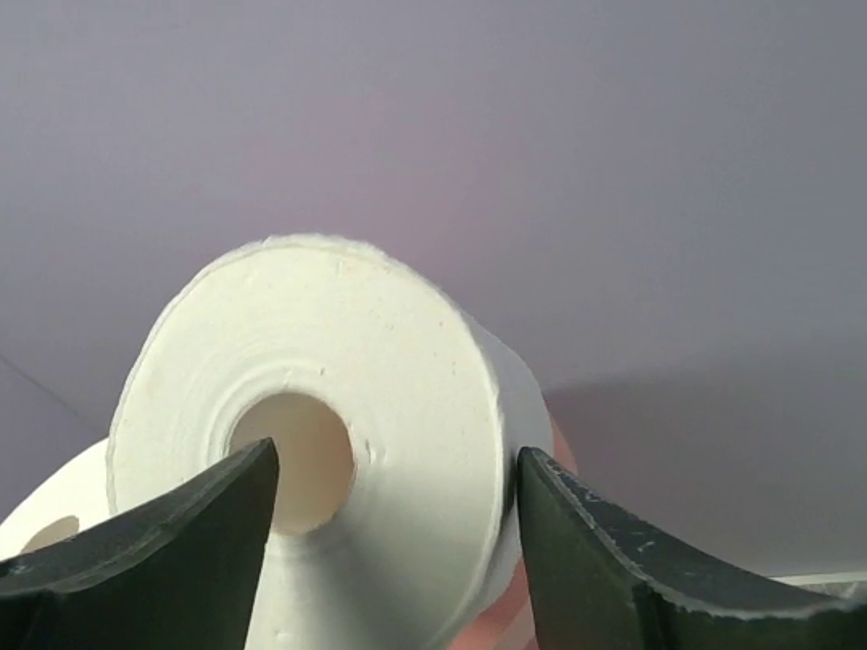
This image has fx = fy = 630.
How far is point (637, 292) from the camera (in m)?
0.347
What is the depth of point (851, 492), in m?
0.430
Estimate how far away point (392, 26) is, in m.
0.278
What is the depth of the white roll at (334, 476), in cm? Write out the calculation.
Physical size: about 10.8 cm
Edges: (165, 311), (475, 614)
Size in the image = sqrt((475 - 165)^2 + (614 - 311)^2) = 433 px
Distance from the camera = focal length * physical size / size in the image = 630 * 10.8 / 433 = 15.7 cm
